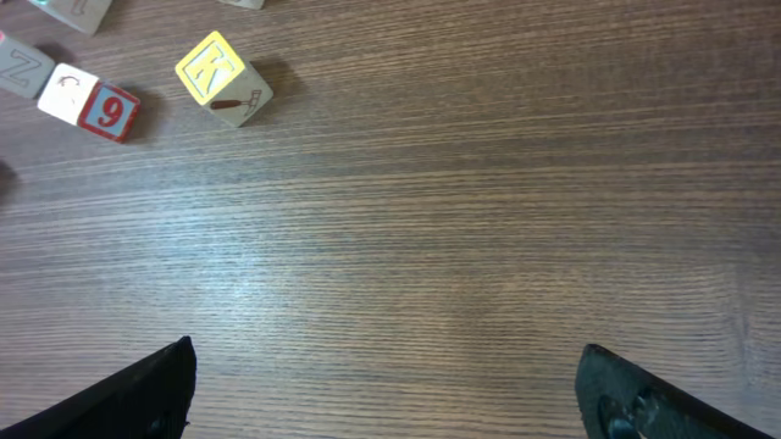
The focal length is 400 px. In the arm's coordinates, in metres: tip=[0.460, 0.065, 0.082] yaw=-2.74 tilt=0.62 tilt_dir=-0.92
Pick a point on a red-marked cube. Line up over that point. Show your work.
Red-marked cube: at (106, 116)
Spot straight below the gripper: (421, 327)
Error right in the image ≈ -0.177 m
Error up in the image ≈ 0.111 m
Image right, in the arm's axes = (cos(yaw), sin(yaw)) = (cos(-2.74), sin(-2.74)) = (-0.920, -0.391)
Image up, in the arm's axes = (-sin(yaw), cos(yaw)) = (0.391, -0.920)
Move = error right × image right + error up × image up = -0.177 × (-0.920, -0.391) + 0.111 × (0.391, -0.920) = (0.206, -0.033) m
Goal = tip + move = (0.460, 0.065) + (0.206, -0.033) = (0.666, 0.032) m
Length of the move = √(0.206² + (-0.033)²) = 0.209 m
Lined up before moving (within 0.02 m)? 0.209 ≥ 0.02, so no
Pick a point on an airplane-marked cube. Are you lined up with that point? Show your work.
Airplane-marked cube: at (226, 85)
Spot straight below the gripper: (421, 327)
Error right in the image ≈ -0.093 m
Error up in the image ≈ 0.114 m
Image right, in the arm's axes = (cos(yaw), sin(yaw)) = (cos(-2.74), sin(-2.74)) = (-0.920, -0.391)
Image up, in the arm's axes = (-sin(yaw), cos(yaw)) = (0.391, -0.920)
Move = error right × image right + error up × image up = -0.093 × (-0.920, -0.391) + 0.114 × (0.391, -0.920) = (0.130, -0.069) m
Goal = tip + move = (0.460, 0.065) + (0.130, -0.069) = (0.590, -0.004) m
Length of the move = √(0.130² + (-0.069)²) = 0.147 m
Lined up (within 0.02 m)? 0.147 ≥ 0.02, so no
